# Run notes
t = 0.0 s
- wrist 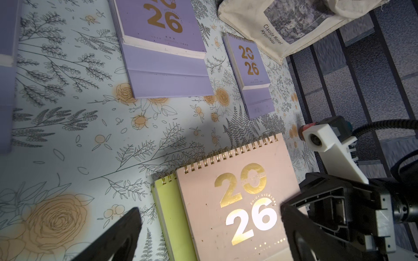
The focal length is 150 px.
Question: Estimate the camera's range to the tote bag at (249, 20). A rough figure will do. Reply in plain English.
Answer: It's roughly 42 cm from the lens.

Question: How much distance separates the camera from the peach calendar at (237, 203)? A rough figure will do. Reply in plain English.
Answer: I'd say 18 cm.

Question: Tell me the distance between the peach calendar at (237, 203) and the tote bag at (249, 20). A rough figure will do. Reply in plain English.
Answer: Close to 45 cm.

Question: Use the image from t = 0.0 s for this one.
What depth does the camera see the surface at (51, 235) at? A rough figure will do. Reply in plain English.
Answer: Around 13 cm.

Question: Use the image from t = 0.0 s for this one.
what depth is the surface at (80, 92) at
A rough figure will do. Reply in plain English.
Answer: Roughly 17 cm.

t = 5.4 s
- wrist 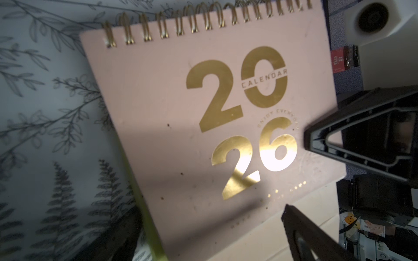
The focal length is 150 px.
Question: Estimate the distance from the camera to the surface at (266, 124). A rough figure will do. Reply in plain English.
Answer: It's 10 cm away.

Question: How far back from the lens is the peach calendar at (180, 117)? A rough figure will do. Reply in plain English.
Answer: I'd say 8 cm.

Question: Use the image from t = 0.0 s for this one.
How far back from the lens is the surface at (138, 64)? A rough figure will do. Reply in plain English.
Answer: Estimated at 21 cm.

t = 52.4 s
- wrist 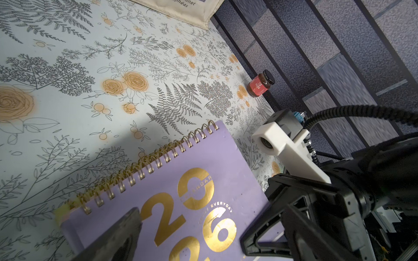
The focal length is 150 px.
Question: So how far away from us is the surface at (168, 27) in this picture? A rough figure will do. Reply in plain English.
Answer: Approximately 40 cm.

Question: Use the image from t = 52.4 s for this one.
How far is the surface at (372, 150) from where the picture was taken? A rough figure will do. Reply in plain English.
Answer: The surface at (372, 150) sits about 18 cm away.

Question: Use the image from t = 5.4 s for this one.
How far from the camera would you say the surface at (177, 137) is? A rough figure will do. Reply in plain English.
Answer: The depth is 8 cm.

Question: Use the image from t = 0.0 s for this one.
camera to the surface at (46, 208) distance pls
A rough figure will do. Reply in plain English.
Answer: Somewhere near 13 cm.

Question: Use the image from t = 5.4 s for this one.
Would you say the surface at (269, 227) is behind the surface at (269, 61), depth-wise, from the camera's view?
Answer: yes

